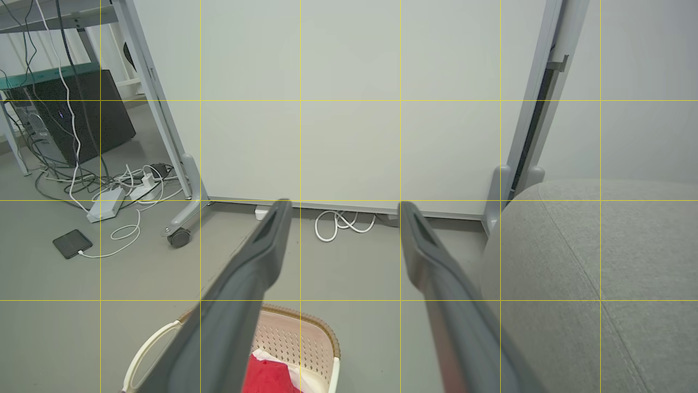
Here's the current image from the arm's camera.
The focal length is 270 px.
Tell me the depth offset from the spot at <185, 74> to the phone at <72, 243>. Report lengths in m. 0.164 m.
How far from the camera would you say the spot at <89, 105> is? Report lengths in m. 1.587 m.
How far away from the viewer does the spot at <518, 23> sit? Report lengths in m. 0.530 m.
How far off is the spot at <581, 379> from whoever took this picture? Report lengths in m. 0.218 m.
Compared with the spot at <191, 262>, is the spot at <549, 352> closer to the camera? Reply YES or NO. YES.
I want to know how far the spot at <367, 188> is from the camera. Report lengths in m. 0.815 m.
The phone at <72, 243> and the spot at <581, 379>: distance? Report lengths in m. 1.359 m.
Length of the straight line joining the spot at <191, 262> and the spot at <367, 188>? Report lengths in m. 0.576 m.
